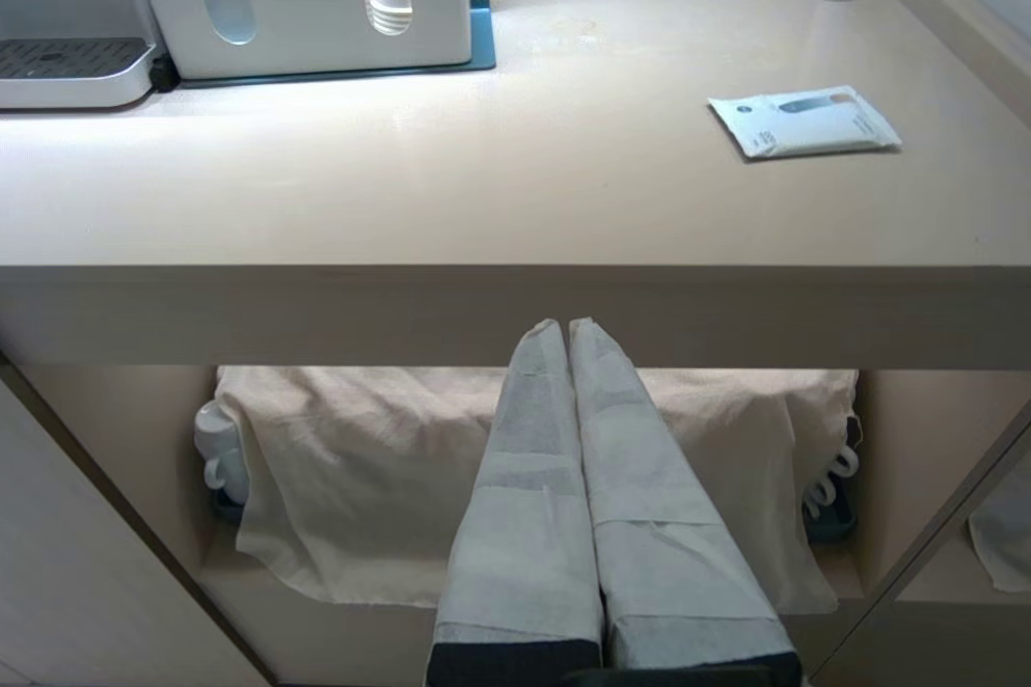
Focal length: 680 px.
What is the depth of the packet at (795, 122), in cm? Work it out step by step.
Actual span ≈ 12.0 cm
Opposite edges: (729, 128), (881, 115)
Span in the image = sqrt((881 - 729)^2 + (128 - 115)^2) = 153 px
Distance = focal length * actual span / span in the image = 680 * 12.0 / 153 = 53.3 cm
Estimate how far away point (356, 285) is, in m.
0.441
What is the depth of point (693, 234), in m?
0.441
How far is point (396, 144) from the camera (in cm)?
53.4
